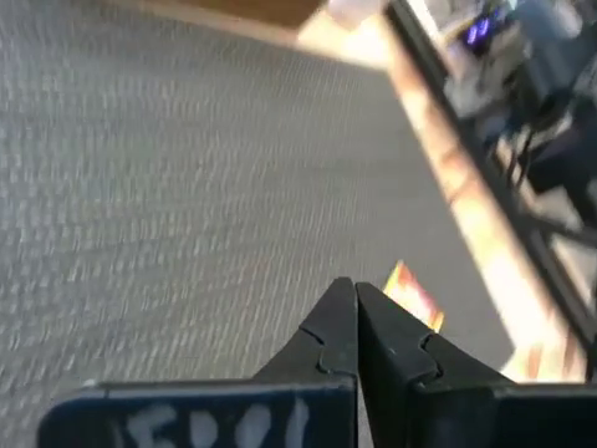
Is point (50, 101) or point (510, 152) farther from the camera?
point (510, 152)

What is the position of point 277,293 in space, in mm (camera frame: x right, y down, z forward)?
(-12, 43, 251)

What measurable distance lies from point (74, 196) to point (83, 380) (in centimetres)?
8.5

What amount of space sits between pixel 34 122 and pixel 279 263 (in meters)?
0.149

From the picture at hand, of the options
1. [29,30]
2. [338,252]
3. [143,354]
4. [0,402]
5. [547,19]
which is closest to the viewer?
[0,402]

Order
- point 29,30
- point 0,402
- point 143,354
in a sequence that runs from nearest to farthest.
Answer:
1. point 0,402
2. point 143,354
3. point 29,30

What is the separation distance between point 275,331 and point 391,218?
0.172 meters

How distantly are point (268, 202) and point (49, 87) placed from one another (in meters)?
0.135

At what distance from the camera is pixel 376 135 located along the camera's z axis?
405mm

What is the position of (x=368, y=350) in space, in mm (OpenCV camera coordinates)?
(15, 27, 84)

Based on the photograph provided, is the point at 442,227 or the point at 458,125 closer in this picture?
the point at 442,227

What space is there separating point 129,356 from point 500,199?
513 millimetres

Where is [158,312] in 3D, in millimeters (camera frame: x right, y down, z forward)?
(-68, 44, 201)

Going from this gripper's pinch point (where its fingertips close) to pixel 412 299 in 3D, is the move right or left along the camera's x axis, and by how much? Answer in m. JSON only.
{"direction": "right", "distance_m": 0.080}

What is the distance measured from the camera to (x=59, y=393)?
16.4cm

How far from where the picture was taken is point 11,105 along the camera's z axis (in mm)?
196

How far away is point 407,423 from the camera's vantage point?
6.3 cm

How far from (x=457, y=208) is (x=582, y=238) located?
191mm

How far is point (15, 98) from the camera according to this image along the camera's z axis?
19.8 centimetres

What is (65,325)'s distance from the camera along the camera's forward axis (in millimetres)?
174

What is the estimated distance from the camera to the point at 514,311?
452 mm

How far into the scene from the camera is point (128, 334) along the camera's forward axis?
0.188m

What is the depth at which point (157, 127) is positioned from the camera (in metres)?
0.243

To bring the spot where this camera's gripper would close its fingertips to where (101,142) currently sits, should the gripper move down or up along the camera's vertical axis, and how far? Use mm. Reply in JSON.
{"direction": "up", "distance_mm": 63}

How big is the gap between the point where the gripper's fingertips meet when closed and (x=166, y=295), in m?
0.129

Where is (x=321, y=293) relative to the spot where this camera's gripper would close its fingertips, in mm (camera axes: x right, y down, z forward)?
(-1, 27, 165)

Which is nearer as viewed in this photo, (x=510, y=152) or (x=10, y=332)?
(x=10, y=332)
